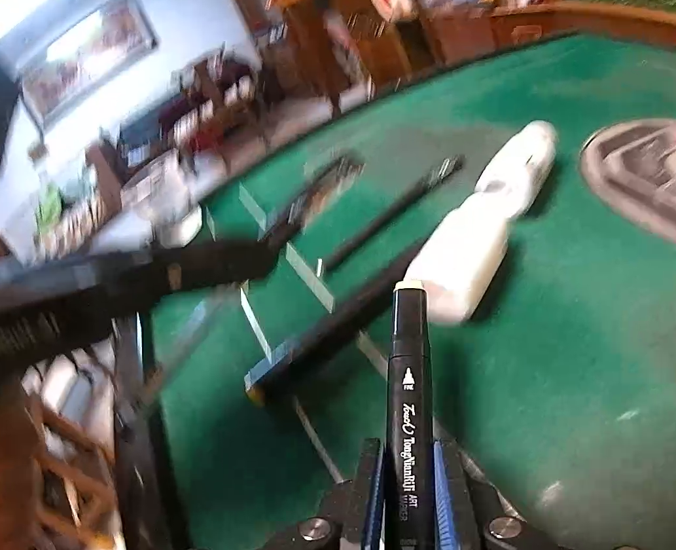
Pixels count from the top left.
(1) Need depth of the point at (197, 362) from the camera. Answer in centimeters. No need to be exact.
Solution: 24 cm
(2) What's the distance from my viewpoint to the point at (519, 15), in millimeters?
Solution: 1184 mm
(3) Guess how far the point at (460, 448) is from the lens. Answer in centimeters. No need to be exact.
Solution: 14 cm
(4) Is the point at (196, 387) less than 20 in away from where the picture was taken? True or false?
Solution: true
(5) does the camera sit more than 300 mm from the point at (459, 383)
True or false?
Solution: false
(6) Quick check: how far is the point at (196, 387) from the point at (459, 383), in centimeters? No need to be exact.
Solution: 15 cm
